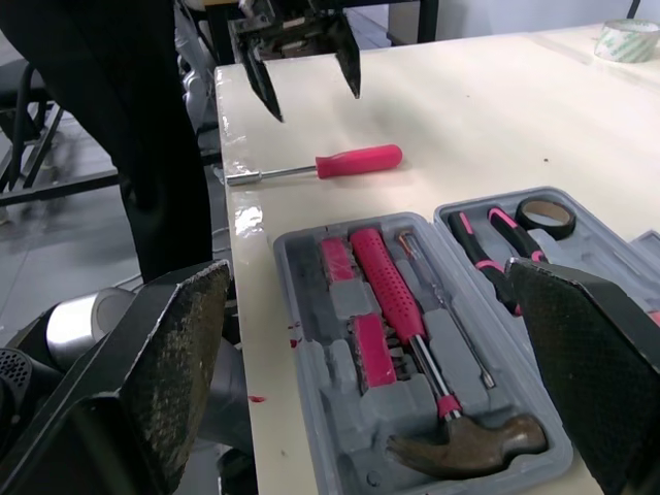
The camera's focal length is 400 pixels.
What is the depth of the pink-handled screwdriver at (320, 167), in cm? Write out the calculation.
Real size ≈ 17.2 cm
Edge pixels: (228, 183), (401, 154)
Size in pixels = √((401 − 228)² + (183 − 154)²) = 175 px
Depth = focal length × real size ÷ size in pixels = 400 × 17.2 ÷ 175 = 39.3 cm
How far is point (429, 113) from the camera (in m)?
0.479
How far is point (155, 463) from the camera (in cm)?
6.1
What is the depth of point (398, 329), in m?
0.241
